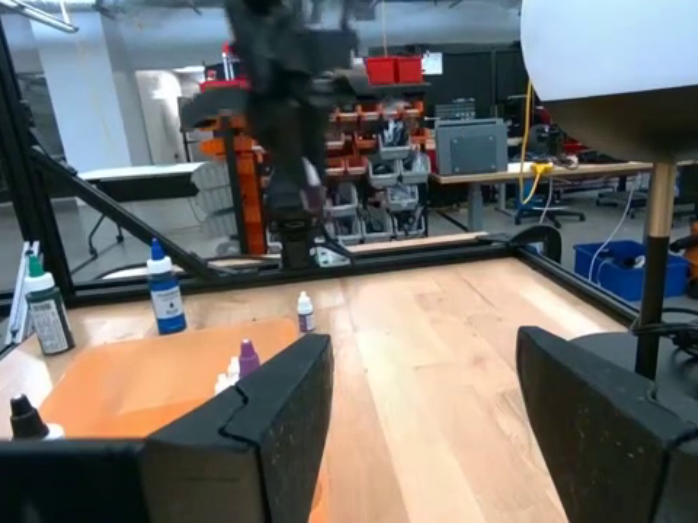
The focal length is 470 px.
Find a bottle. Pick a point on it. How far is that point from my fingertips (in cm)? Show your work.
Where the fingertips would meet: pixel (427, 343), depth ≈ 10.9 cm
Bottle: pixel (41, 292), depth ≈ 53.9 cm
Forward = object depth - fingertip depth = 53.9 - 10.9 = 43.0 cm
Right of the fingertips ≈ -40.4 cm
Down from the fingertips ≈ 1.5 cm
Total distance = sqrt(forward^2 + right^2 + down^2) = sqrt(43.0^2 + (-40.4)^2 + 1.5^2) = 59.0 cm
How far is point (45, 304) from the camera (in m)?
0.541
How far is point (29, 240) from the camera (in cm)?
66.1
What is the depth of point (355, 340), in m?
0.547
